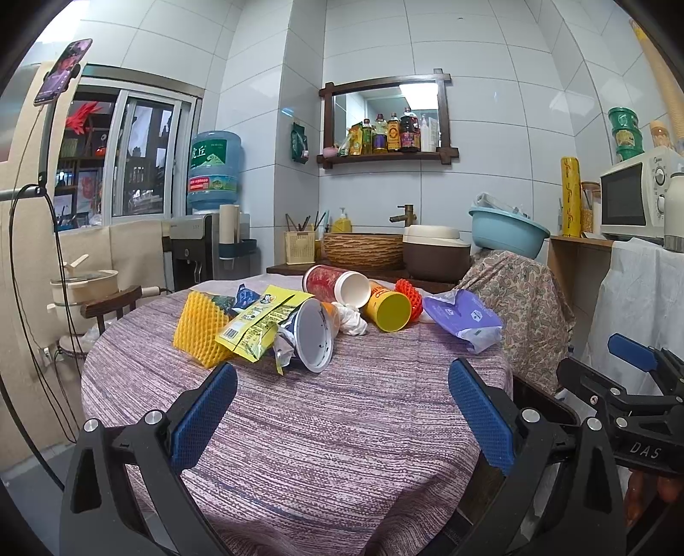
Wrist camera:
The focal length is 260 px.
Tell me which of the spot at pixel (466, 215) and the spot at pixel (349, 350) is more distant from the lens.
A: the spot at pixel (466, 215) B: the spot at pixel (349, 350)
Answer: A
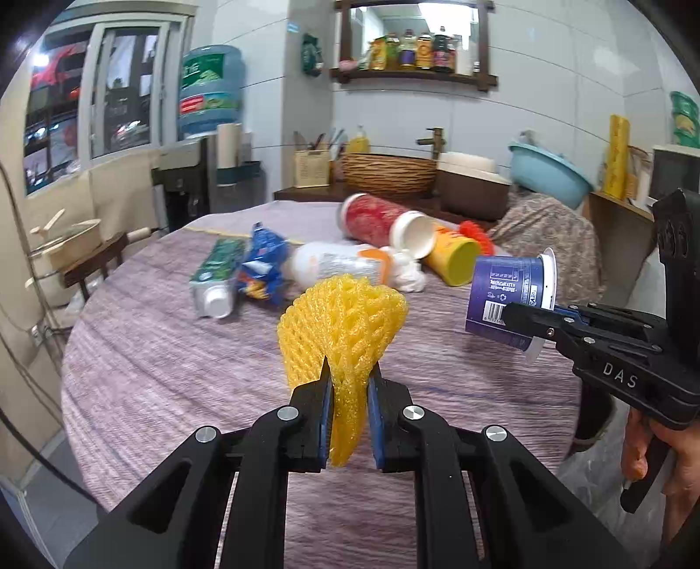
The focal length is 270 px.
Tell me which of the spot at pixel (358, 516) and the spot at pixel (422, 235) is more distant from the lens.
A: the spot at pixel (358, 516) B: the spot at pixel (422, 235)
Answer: B
